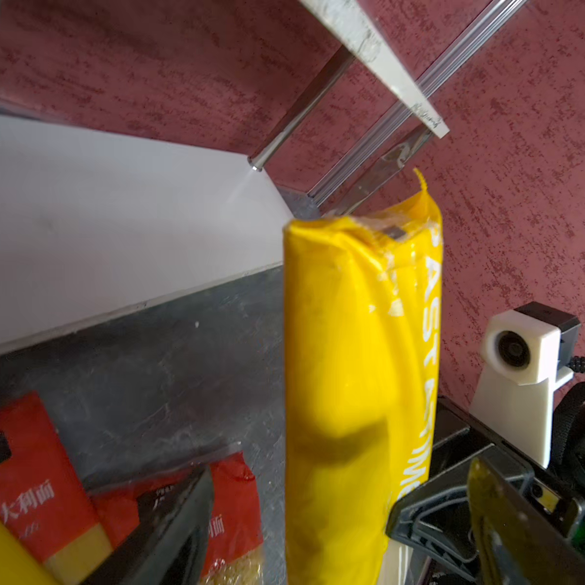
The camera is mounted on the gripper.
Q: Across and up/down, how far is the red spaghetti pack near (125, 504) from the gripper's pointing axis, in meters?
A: The gripper should go 0.162 meters left and 0.160 meters down.
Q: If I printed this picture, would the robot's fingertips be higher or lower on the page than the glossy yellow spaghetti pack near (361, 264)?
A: In the picture, the robot's fingertips appear lower than the glossy yellow spaghetti pack near (361, 264).
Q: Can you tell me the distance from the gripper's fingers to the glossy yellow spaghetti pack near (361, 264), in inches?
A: About 2.3 inches.
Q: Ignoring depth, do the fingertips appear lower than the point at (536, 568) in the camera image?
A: No.
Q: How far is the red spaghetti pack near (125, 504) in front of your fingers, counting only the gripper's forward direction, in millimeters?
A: Estimated 96 millimeters.
